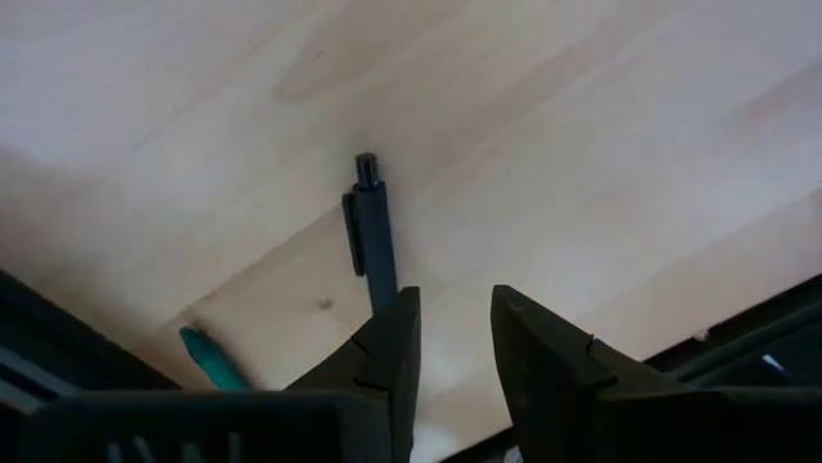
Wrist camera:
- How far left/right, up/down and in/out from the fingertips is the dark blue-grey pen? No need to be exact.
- left by 2 centimetres, up by 1 centimetre and forward by 3 centimetres
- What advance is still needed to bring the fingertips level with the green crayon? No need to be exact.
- ~3 centimetres
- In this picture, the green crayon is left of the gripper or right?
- left
